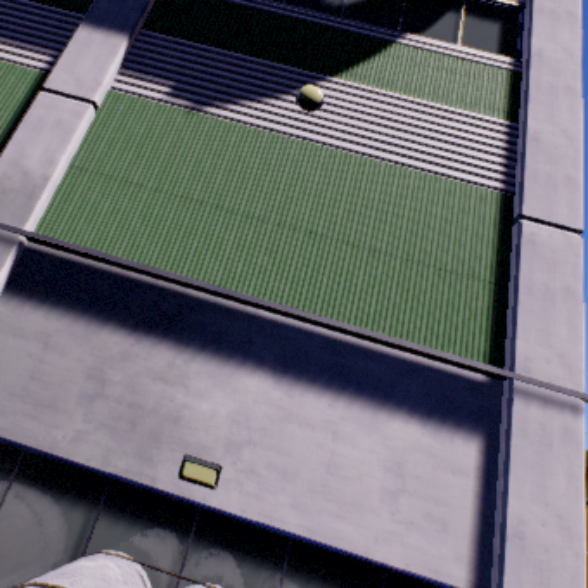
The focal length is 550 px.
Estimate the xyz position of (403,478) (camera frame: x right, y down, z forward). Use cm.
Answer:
(134, 222, 758)

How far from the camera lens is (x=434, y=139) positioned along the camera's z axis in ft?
30.6

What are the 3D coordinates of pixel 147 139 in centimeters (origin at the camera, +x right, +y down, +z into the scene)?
(-241, -255, 866)

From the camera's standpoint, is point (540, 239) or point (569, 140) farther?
point (569, 140)

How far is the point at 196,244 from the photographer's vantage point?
8.20m

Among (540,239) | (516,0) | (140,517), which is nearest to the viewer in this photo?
(140,517)

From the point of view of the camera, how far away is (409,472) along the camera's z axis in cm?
761

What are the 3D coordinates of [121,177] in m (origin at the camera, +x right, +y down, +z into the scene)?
(-2.73, -1.85, 8.39)

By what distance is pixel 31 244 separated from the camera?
7873 millimetres

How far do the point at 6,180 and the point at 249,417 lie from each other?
16.4 feet

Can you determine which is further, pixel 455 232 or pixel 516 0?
pixel 516 0

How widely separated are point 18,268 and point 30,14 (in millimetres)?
5077

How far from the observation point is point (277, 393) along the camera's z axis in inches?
303

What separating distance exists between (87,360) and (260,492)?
2.78 m

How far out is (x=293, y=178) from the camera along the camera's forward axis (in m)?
8.75

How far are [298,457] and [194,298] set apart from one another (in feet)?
8.15

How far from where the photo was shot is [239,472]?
24.1ft

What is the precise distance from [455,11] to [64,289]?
9.03 meters

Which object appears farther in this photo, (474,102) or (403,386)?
(474,102)

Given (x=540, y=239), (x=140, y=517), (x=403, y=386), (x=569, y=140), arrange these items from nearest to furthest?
(x=140, y=517), (x=403, y=386), (x=540, y=239), (x=569, y=140)

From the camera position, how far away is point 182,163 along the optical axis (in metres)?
8.60

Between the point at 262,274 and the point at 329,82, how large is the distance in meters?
3.86

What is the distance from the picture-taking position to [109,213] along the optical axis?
8175 millimetres
